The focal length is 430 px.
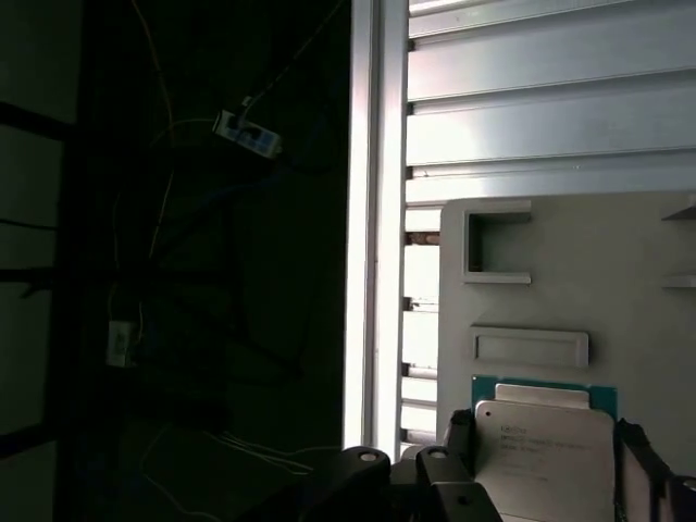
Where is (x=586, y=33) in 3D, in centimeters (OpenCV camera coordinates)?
(10.5, -10.3, 18.6)

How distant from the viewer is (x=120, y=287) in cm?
135.8

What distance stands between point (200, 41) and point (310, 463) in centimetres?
121.9

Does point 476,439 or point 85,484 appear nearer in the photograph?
point 476,439

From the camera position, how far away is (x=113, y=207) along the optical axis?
1.365m

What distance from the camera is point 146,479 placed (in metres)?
1.344

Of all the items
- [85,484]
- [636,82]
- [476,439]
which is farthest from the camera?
[85,484]

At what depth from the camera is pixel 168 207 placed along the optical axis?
1280mm

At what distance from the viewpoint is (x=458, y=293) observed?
18.2 centimetres

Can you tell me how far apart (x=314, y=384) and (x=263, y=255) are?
36.6cm

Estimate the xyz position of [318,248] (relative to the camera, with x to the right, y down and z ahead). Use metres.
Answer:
(-0.071, -0.053, 1.101)

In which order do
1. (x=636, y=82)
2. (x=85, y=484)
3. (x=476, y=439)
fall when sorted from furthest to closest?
1. (x=85, y=484)
2. (x=636, y=82)
3. (x=476, y=439)

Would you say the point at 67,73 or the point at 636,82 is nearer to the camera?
the point at 636,82

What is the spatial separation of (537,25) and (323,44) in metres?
1.021

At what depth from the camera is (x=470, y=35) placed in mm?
205

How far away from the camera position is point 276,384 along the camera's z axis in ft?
3.789

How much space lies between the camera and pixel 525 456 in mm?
136

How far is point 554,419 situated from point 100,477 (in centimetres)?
166.6

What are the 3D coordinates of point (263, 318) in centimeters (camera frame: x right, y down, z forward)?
(-22.2, 13.2, 116.4)

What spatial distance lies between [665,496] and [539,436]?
3.4 centimetres

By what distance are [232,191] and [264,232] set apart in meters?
0.153

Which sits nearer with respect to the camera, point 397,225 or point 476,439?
point 476,439

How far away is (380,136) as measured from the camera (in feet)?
0.679
